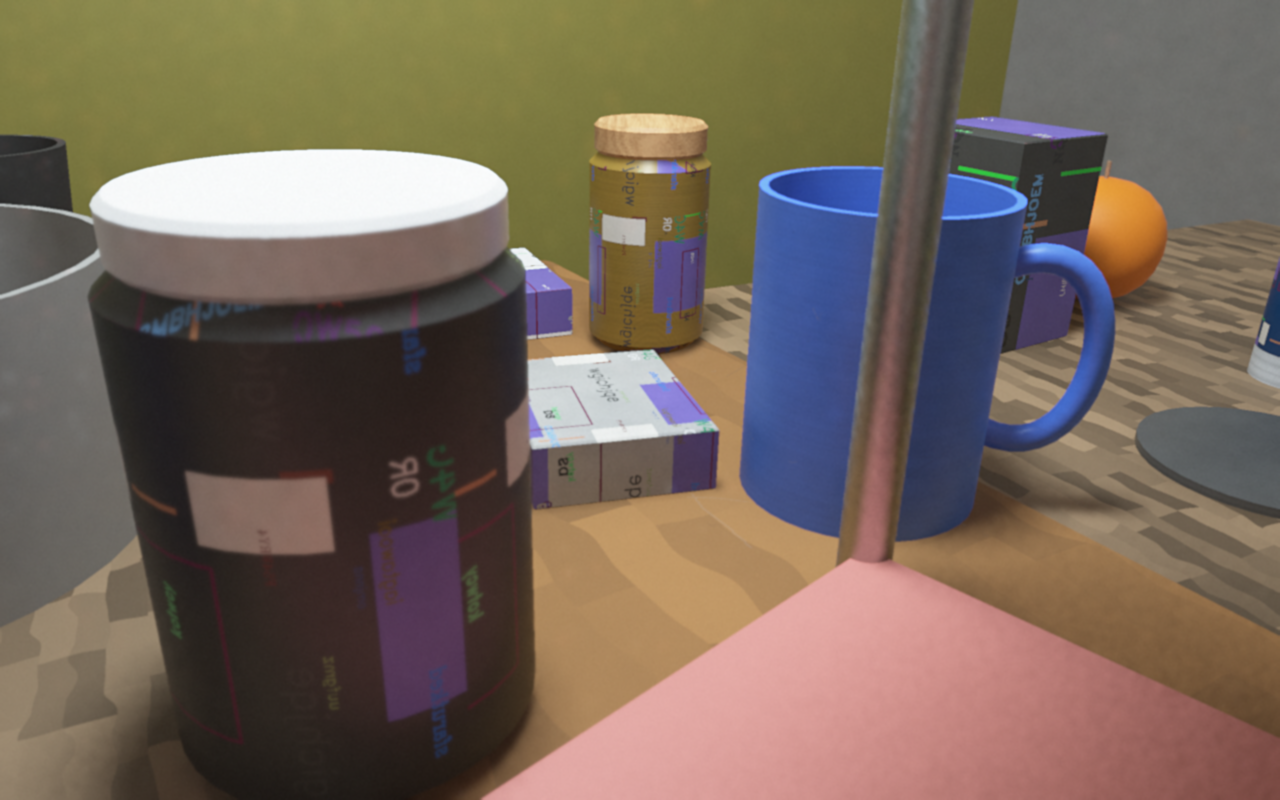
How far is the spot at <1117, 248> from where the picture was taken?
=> Roughly 22.3 in.
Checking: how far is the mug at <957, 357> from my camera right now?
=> Somewhere near 12.4 in.
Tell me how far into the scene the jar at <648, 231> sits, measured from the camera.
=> Approximately 18.6 in.
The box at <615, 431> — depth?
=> Approximately 14.0 in.
